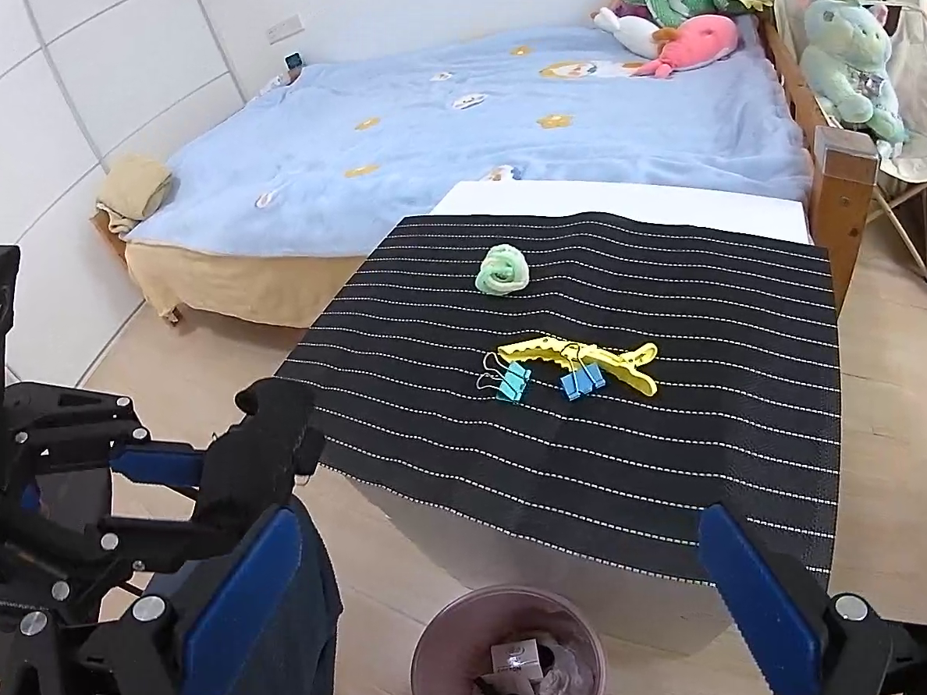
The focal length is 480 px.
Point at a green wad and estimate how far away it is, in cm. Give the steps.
Location: (502, 270)
Edges: (481, 262), (528, 283)
Apparent size = √((528 - 481)² + (283 - 262)²) = 51 px
Real size ≈ 4.0 cm
Distance from the camera = focal length × real size / apparent size = 480 × 4.0 / 51 = 37.6 cm
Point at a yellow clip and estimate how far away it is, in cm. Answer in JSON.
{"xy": [584, 354], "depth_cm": 30.2}
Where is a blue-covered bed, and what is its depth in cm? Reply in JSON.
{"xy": [497, 125], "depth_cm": 84.8}
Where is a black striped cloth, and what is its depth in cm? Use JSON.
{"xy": [653, 445], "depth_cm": 26.3}
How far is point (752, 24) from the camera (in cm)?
91.6
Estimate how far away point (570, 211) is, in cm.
44.4
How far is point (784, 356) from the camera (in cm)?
27.7
